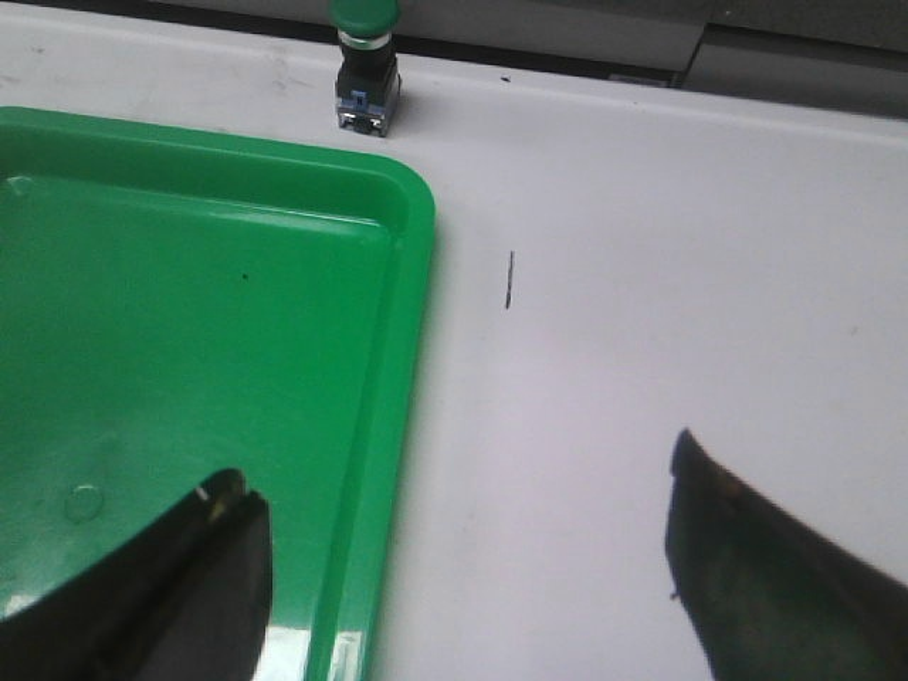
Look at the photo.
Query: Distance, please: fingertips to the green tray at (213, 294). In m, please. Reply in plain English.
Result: From the fingertips, the distance to the green tray comes to 0.275 metres.
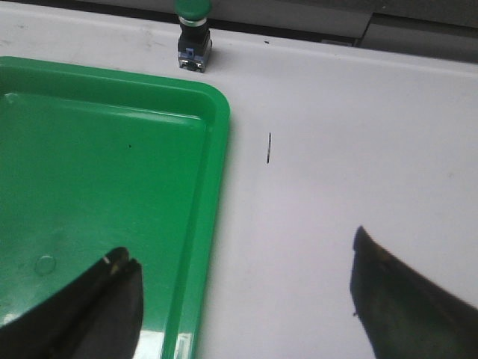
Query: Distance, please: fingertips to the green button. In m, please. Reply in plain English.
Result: From the fingertips, the distance to the green button comes to 0.315 metres.
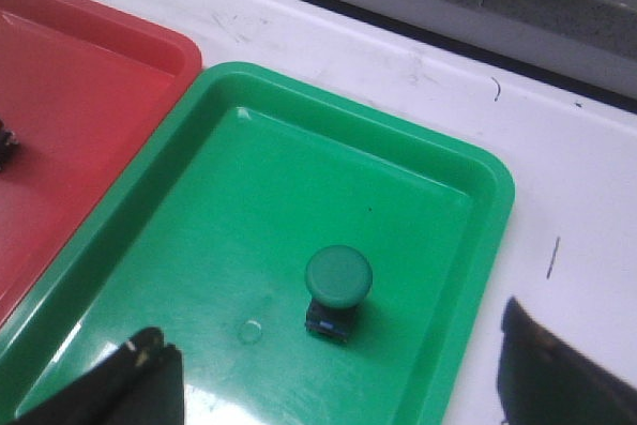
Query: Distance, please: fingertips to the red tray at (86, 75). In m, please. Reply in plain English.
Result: From the fingertips, the distance to the red tray at (86, 75) comes to 0.420 metres.
